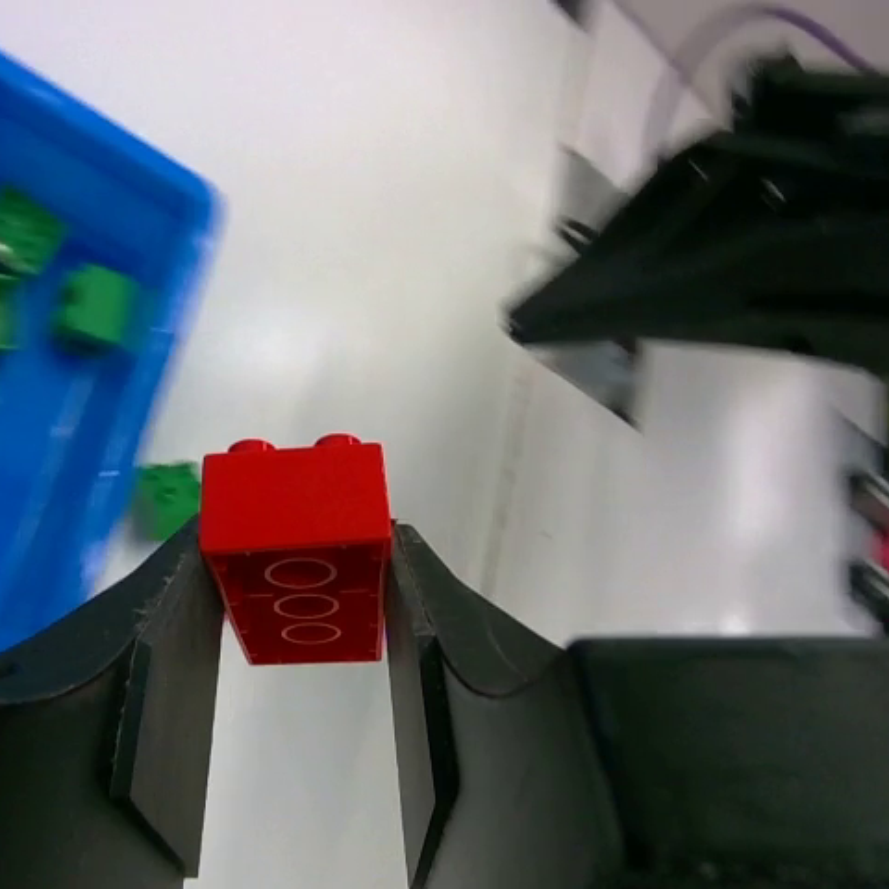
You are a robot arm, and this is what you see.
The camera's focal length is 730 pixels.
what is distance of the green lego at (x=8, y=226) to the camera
Maybe 31 cm.

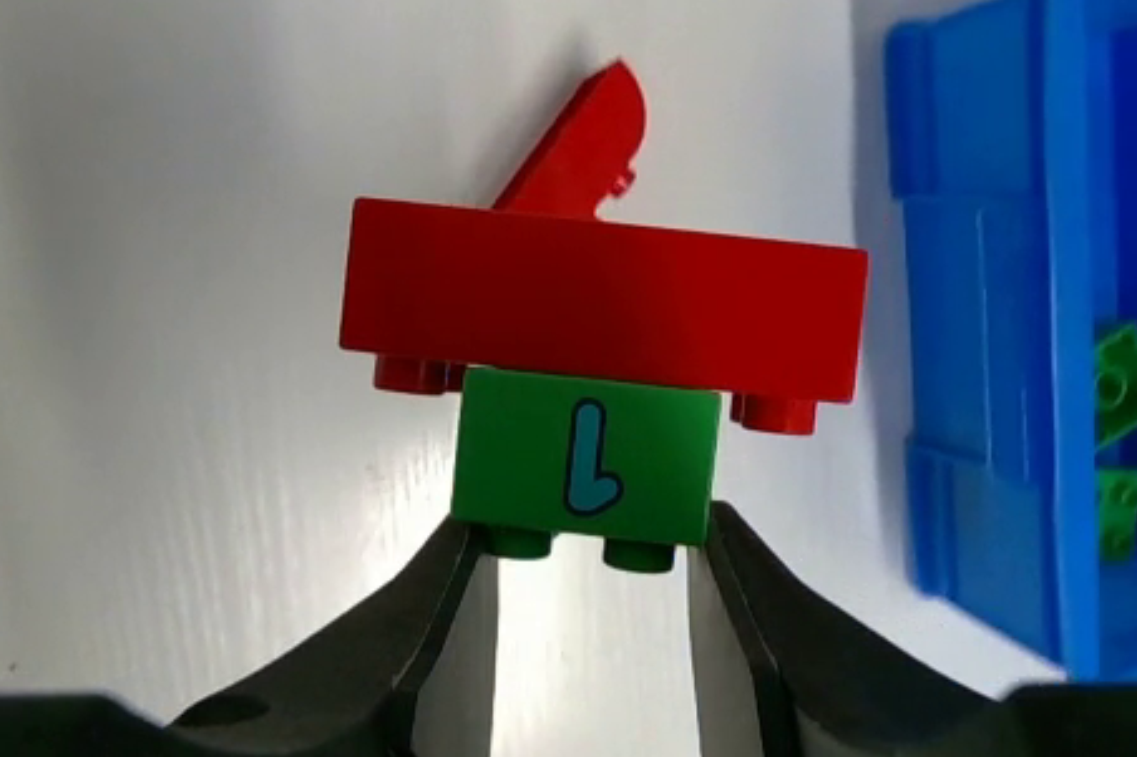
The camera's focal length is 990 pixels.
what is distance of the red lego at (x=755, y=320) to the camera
Maybe 12 cm.

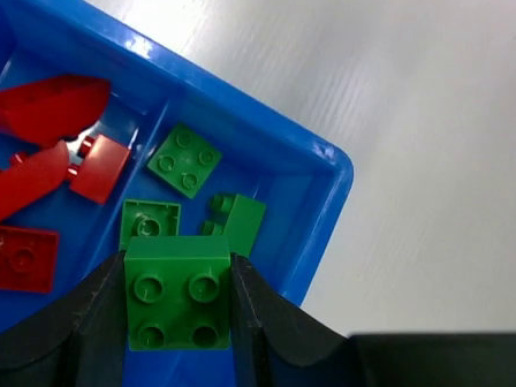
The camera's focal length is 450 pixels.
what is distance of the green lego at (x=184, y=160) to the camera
Maybe 25 cm.

